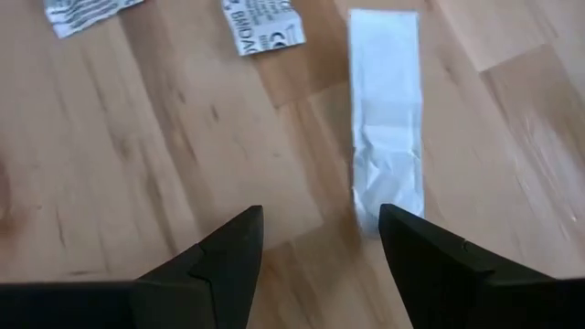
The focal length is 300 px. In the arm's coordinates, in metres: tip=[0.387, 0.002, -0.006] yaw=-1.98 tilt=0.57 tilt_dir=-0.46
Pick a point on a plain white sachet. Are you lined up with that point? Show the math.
Plain white sachet: pixel (387, 95)
Going straight down, the gripper lands at: (325, 214)
Gap right in the image ≈ 0.026 m
Gap up in the image ≈ 0.048 m
Image right, in the arm's axes = (cos(yaw), sin(yaw)) = (cos(-1.98), sin(-1.98)) = (-0.398, -0.917)
Image up, in the arm's axes = (-sin(yaw), cos(yaw)) = (0.917, -0.398)
Move = gap right × image right + gap up × image up = 0.026 × (-0.398, -0.917) + 0.048 × (0.917, -0.398) = (0.034, -0.043) m
New position = tip + move = (0.387, 0.002) + (0.034, -0.043) = (0.421, -0.041) m
Length of the move = √(0.034² + (-0.043)²) = 0.055 m
Lined up (within 0.02 m)? 0.055 ≥ 0.02, so no
